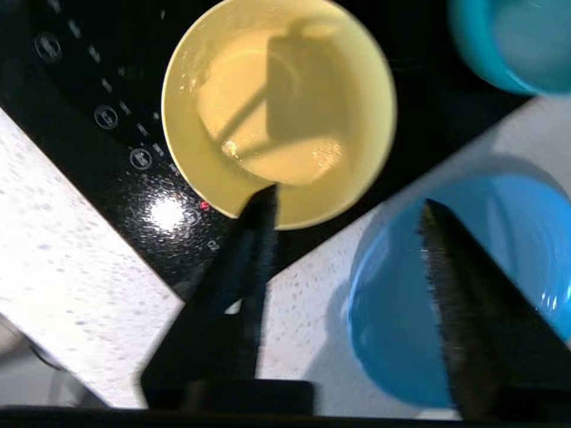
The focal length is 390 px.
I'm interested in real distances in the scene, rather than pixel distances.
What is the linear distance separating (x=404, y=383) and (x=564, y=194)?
0.202m

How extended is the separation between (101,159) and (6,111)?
0.187 feet

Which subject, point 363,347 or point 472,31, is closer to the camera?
point 472,31

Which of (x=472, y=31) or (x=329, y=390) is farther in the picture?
(x=329, y=390)

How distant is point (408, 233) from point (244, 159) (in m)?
0.133

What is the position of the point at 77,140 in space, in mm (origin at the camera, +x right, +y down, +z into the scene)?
(-128, -46, 249)

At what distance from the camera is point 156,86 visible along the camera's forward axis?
0.245 metres

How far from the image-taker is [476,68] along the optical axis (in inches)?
9.52

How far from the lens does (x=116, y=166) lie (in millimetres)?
256

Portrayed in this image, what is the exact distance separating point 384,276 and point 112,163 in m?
0.207

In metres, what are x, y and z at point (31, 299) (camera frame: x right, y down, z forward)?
(-0.173, 0.058, 0.274)

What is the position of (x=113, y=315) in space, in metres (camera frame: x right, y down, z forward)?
(-0.122, 0.073, 0.285)

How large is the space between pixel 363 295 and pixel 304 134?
13.0 cm

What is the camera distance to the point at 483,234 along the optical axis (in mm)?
294

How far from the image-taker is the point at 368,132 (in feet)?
0.767

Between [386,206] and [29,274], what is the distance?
251 millimetres

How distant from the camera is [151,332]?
0.292 m

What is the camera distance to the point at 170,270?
0.279 meters

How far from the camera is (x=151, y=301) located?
285 millimetres

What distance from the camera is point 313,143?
252 millimetres
